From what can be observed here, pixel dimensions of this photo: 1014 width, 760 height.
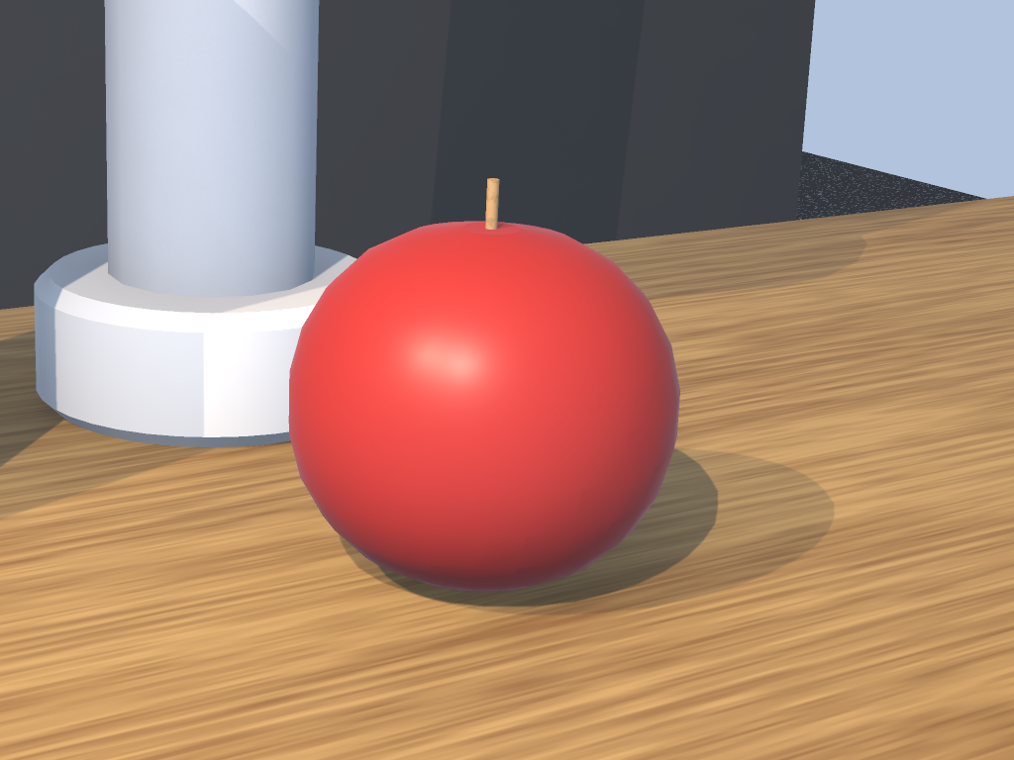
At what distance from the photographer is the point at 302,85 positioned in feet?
1.681

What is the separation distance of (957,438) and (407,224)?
403 millimetres

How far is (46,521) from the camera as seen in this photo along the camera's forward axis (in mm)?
454

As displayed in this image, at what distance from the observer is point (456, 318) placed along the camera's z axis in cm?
39.0

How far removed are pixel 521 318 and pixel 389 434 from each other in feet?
0.111

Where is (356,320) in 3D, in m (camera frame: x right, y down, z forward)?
(-0.030, -0.012, 0.398)

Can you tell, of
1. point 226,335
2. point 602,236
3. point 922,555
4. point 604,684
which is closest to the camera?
point 604,684

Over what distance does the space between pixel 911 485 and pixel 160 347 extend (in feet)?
0.621

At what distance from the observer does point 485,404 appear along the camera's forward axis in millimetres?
385

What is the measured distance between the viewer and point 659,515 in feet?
1.560

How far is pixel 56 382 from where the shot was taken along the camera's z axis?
20.30 inches

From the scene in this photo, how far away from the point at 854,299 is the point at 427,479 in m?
0.327

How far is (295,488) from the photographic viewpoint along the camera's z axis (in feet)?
1.581

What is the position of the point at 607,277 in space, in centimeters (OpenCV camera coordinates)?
(2.0, -2.1, 40.8)

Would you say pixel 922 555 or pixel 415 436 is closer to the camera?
pixel 415 436

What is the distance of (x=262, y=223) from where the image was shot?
512 millimetres

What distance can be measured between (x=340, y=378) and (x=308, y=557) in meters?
0.060

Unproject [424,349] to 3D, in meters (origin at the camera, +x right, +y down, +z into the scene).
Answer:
(-0.016, -0.006, 0.388)

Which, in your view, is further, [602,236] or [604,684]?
[602,236]

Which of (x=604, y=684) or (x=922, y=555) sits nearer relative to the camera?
(x=604, y=684)

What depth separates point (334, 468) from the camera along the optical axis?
15.74 inches

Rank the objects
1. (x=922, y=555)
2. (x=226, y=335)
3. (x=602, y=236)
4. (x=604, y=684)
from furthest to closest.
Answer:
(x=602, y=236), (x=226, y=335), (x=922, y=555), (x=604, y=684)

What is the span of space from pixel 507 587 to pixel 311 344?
0.063m
